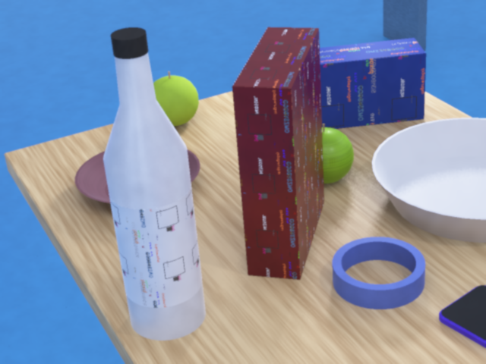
| depth reading for the box @ column 372, row 83 (centimeters) | 121.5 |
| direct distance the box @ column 372, row 83–the bottle @ column 152, row 202 (centimeters) | 50.9 |
| which nearer the bottle @ column 152, row 202 or point column 468, row 40 | bottle @ column 152, row 202 |
| Distance (point column 348, row 39, point column 80, row 179) (centimeters) | 263.1 |
